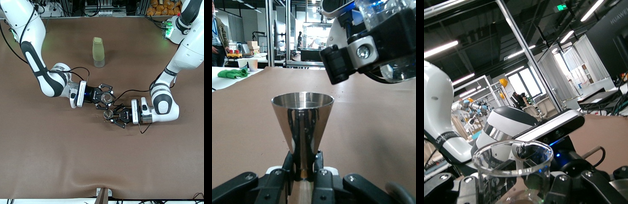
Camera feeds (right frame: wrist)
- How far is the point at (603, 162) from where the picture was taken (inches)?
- 18.2 in
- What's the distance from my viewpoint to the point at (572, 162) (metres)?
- 0.170 m
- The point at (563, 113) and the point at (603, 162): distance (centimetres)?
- 35.5 cm
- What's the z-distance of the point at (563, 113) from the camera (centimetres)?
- 19.8 cm
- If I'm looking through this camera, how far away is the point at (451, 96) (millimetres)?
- 438 mm
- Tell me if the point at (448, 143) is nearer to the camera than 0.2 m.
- no
